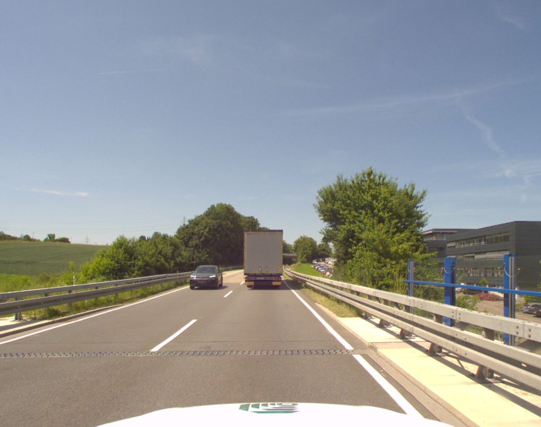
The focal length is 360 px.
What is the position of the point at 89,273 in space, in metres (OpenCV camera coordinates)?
(-22.64, 7.46, 44.29)

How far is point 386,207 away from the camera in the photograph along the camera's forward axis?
26.5 meters

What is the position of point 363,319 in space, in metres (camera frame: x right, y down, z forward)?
(2.43, 2.72, 9.16)

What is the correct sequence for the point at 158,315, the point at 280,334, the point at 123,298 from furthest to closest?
the point at 123,298 → the point at 158,315 → the point at 280,334

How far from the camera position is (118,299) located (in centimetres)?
1560

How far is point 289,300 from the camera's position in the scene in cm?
1548

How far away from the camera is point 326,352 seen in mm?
5994

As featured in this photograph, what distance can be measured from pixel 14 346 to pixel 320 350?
6.04 meters

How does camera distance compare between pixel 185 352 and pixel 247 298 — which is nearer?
pixel 185 352

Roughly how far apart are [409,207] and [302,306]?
17.2 metres

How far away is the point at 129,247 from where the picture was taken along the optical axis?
49867 millimetres

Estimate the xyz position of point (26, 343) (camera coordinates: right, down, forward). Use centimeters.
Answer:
(-499, 261, 700)

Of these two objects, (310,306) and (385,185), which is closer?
(310,306)

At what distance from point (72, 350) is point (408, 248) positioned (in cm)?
1916

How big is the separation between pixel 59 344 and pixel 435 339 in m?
6.93

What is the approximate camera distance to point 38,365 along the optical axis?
5.44 meters

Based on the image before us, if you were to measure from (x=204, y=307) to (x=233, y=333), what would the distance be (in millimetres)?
5819

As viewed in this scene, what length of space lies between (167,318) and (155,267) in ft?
146

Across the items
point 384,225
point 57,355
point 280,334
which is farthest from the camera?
point 384,225

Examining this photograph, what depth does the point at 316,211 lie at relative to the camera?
31.0m

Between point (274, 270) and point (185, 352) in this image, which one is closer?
point (185, 352)

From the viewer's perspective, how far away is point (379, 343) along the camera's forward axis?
6.32m

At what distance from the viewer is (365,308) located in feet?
28.6
